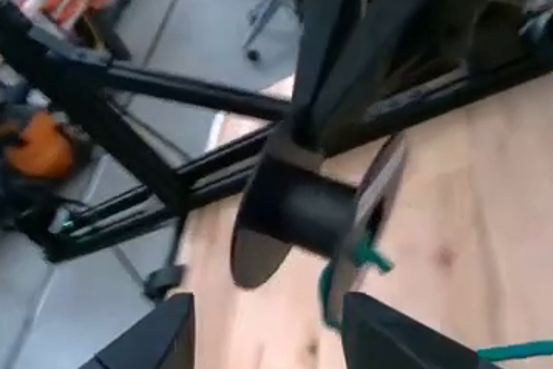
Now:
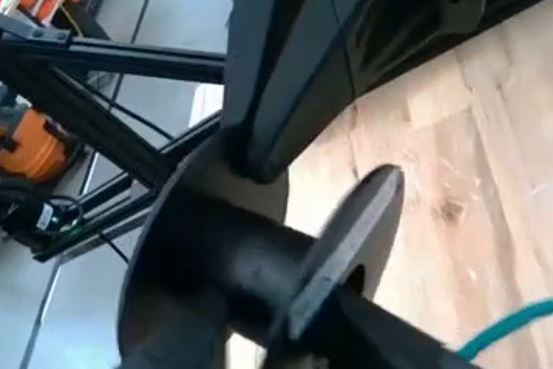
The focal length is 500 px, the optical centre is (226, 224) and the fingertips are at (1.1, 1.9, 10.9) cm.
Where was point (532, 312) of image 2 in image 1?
[515, 353]
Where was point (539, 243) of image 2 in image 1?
[526, 294]
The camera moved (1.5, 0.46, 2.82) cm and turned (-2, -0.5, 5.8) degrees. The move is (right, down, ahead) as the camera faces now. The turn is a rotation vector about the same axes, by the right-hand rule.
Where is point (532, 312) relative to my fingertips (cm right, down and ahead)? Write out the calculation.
In image 1: (515, 353)
Lens distortion: small
Without the rotation = (515, 353) rotated by (2, 0.5, -5.8) degrees = (529, 305)
Disparity in y = 305 − 312 = -7 px, too small to triangulate
Depth by eye ≈ 26.3 cm
Right of the camera = (x − centre x) × depth / focal length = (532 − 226) × 26.3 / 500 = 16.1 cm
Down from the camera = (y − centre y) × depth / focal length = (312 − 224) × 26.3 / 500 = 4.6 cm
Offset = (right, down, depth) − fingertips = (16.1, 4.6, 26.3) − (1.1, 1.9, 10.9) = (15.0, 2.7, 15.4) cm
If I closed now, would that point be between the fingertips? no
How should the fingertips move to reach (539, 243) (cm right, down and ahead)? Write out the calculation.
In image 1: (526, 294)
Lens distortion: small
Without the rotation = (526, 294) rotated by (2, 0.5, -5.8) degrees = (536, 246)
Disparity in x = 536 − 539 = -3 px, too small to triangulate
Depth by eye ≈ 28.1 cm
Right of the camera ≈ 17.8 cm
Down from the camera ≈ 1.1 cm
Offset = (right, down, depth) − fingertips = (17.8, 1.1, 28.1) − (1.1, 1.9, 10.9) = (16.7, -0.8, 17.2) cm
If I closed now, would that point be between the fingertips? no
